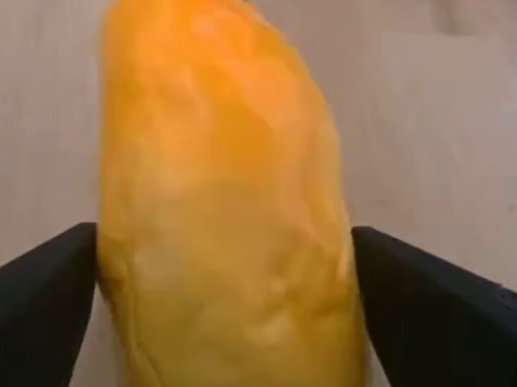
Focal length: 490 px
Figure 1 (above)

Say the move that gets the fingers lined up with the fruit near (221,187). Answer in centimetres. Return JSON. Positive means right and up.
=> {"right_cm": -0.4, "up_cm": 1.9}
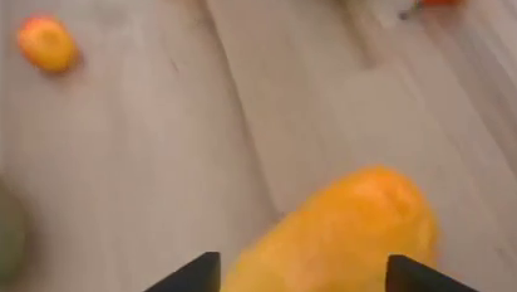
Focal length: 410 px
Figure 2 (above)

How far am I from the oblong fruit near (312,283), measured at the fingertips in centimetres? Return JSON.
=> {"answer_cm": 2.4}
